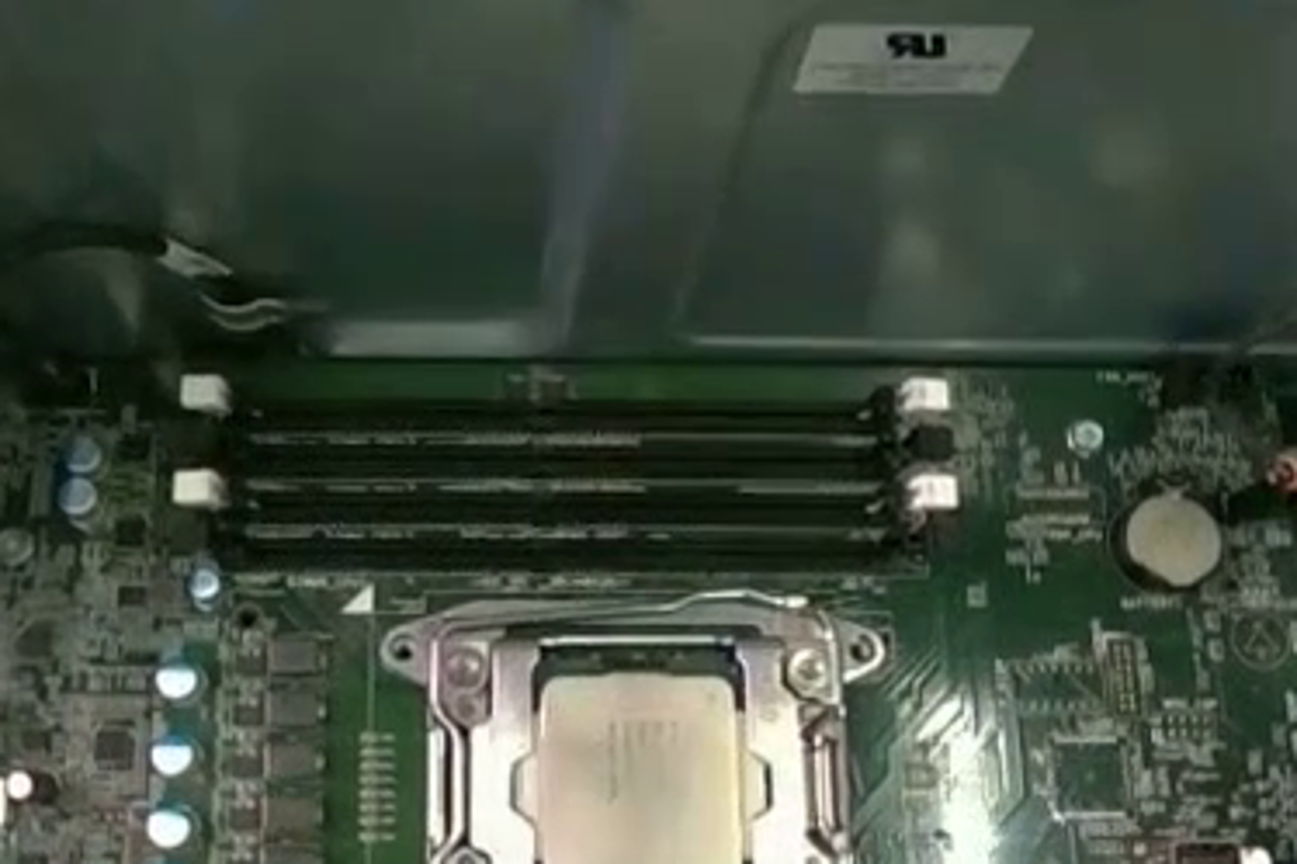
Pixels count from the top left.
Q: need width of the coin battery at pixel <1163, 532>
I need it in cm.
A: 2.1cm
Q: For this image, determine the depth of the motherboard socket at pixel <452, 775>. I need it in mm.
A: 272mm from the camera.
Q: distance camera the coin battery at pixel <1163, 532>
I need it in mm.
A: Around 285mm.
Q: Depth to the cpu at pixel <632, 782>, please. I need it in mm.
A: Roughly 268mm.
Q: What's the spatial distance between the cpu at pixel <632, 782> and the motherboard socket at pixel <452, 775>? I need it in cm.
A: Looks like 3.5cm.
